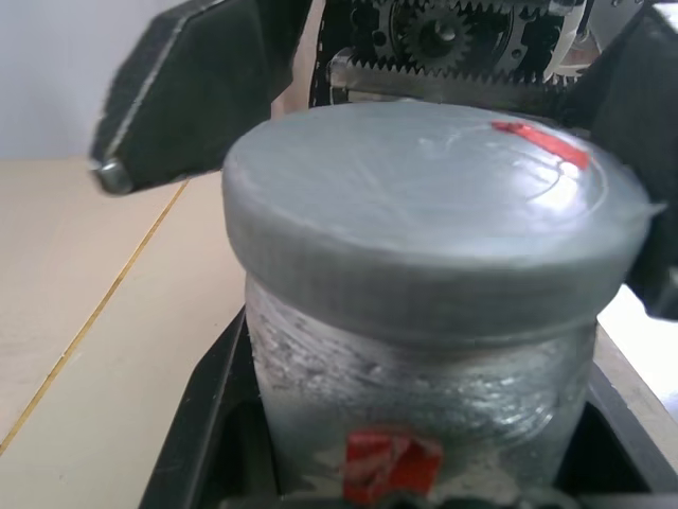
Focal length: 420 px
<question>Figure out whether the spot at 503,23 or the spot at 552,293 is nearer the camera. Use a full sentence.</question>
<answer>Comparing how far the spot at 552,293 and the spot at 503,23 are from the camera, the nearer is the spot at 552,293.</answer>
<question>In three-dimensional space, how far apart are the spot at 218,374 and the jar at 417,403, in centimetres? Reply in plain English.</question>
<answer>Straight-line distance, the spot at 218,374 to the jar at 417,403: 3 cm.</answer>
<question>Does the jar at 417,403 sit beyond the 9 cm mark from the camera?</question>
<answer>No</answer>
